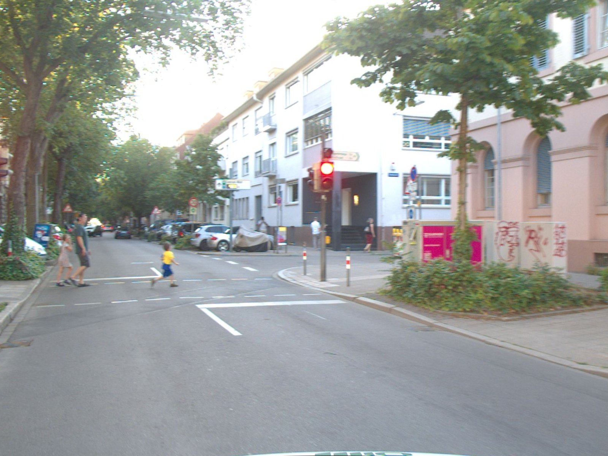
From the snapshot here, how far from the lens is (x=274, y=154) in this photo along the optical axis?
44524 millimetres

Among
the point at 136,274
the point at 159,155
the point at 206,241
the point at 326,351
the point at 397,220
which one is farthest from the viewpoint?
the point at 159,155

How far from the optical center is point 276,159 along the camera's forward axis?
43471 mm

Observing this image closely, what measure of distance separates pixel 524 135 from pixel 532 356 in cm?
1212

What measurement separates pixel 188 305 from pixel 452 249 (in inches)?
232

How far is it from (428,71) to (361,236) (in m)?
25.3

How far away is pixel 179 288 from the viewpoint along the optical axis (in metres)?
15.4

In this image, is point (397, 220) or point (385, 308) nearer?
point (385, 308)

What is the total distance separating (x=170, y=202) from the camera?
4995 centimetres

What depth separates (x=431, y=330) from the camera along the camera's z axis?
9619 mm

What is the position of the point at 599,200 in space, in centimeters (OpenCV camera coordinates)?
(779, -68, 1587)

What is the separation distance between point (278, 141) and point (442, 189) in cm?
1294

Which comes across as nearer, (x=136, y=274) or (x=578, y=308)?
(x=578, y=308)

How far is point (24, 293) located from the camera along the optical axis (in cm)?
1468

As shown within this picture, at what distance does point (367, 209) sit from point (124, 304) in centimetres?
2319

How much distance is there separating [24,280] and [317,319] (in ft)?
32.8

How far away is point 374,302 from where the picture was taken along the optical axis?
487 inches

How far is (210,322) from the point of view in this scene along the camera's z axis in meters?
10.3

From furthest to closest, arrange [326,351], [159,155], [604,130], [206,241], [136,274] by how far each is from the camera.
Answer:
[159,155], [206,241], [136,274], [604,130], [326,351]

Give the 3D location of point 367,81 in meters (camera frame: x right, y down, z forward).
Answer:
(1.27, -2.81, 12.26)

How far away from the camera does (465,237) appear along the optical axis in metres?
11.8

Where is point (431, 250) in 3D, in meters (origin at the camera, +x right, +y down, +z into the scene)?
(2.85, 0.49, 13.58)
